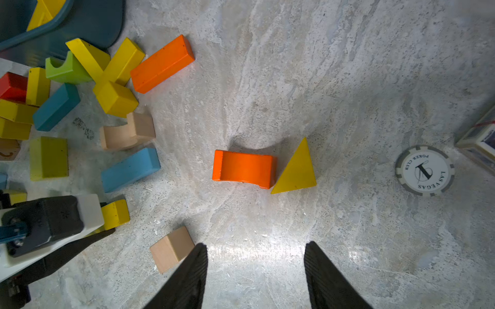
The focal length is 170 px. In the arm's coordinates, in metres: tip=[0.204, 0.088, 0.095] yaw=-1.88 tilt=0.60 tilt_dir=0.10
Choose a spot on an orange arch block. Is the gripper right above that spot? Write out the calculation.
Orange arch block: pixel (236, 166)
Spot straight below the gripper: (274, 211)
Gap right in the picture ≈ -0.036 m
Gap up in the picture ≈ 0.044 m
Picture right, in the arm's axes = (cos(yaw), sin(yaw)) = (cos(-1.88), sin(-1.88)) = (-0.304, -0.953)
Picture up, in the arm's axes = (-sin(yaw), cos(yaw)) = (0.953, -0.304)
Move = gap right · picture right + gap up · picture up = -0.036 · (-0.304, -0.953) + 0.044 · (0.953, -0.304) = (0.053, 0.021) m
New position = tip + move = (0.204, 0.088) + (0.053, 0.021) = (0.257, 0.109) m
Length of the move = √(0.053² + 0.021²) = 0.057 m
Lined up (within 0.02 m)? 0.057 ≥ 0.02, so no
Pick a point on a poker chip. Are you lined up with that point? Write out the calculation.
Poker chip: pixel (425, 171)
Spot straight below the gripper: (274, 211)
Gap right in the picture ≈ 0.132 m
Gap up in the picture ≈ 0.041 m
Picture right, in the arm's axes = (cos(yaw), sin(yaw)) = (cos(-1.88), sin(-1.88)) = (-0.304, -0.953)
Picture up, in the arm's axes = (-sin(yaw), cos(yaw)) = (0.953, -0.304)
Move = gap right · picture right + gap up · picture up = 0.132 · (-0.304, -0.953) + 0.041 · (0.953, -0.304) = (-0.001, -0.138) m
New position = tip + move = (0.204, 0.088) + (-0.001, -0.138) = (0.203, -0.050) m
Length of the move = √((-0.001)² + (-0.138)²) = 0.138 m
Lined up (within 0.02 m)? 0.138 ≥ 0.02, so no
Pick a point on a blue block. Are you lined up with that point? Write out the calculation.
Blue block: pixel (140, 165)
Spot straight below the gripper: (274, 211)
Gap right in the picture ≈ -0.169 m
Gap up in the picture ≈ 0.045 m
Picture right, in the arm's axes = (cos(yaw), sin(yaw)) = (cos(-1.88), sin(-1.88)) = (-0.304, -0.953)
Picture up, in the arm's axes = (-sin(yaw), cos(yaw)) = (0.953, -0.304)
Move = gap right · picture right + gap up · picture up = -0.169 · (-0.304, -0.953) + 0.045 · (0.953, -0.304) = (0.094, 0.147) m
New position = tip + move = (0.204, 0.088) + (0.094, 0.147) = (0.298, 0.235) m
Length of the move = √(0.094² + 0.147²) = 0.174 m
Lined up (within 0.02 m)? 0.174 ≥ 0.02, so no
